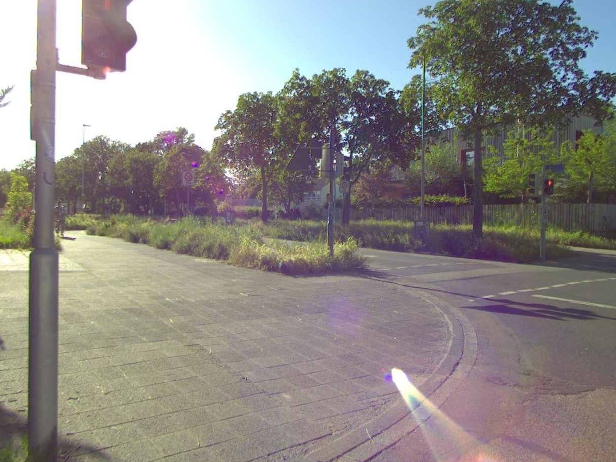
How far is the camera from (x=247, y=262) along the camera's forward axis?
41.7ft

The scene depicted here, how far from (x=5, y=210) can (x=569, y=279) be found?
2034cm

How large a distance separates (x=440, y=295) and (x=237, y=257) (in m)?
5.75

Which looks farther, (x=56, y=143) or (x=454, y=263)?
(x=454, y=263)

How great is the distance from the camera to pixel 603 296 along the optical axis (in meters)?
9.76

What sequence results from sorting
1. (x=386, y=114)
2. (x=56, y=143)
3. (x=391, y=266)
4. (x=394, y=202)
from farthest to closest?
(x=394, y=202) > (x=386, y=114) > (x=391, y=266) > (x=56, y=143)

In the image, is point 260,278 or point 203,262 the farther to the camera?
point 203,262

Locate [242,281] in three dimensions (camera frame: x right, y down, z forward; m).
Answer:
(-1.32, 0.98, 9.85)

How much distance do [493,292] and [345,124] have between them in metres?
19.5

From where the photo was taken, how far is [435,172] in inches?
1536

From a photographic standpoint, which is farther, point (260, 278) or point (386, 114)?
point (386, 114)

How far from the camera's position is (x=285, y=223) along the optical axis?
98.4 ft

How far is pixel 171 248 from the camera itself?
1601 centimetres

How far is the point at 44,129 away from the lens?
262 cm

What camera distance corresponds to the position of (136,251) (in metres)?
14.7

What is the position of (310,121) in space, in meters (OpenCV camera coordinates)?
(0.06, -5.64, 26.49)

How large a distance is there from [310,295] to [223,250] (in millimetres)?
6464

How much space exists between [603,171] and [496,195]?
20.6ft

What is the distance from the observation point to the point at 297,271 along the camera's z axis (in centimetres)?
1177

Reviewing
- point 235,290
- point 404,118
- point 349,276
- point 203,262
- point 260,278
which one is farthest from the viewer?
point 404,118

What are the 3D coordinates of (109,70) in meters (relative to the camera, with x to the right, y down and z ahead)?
(-1.20, -0.95, 2.87)

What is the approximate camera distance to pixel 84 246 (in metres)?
15.6

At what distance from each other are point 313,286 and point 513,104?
52.5 ft
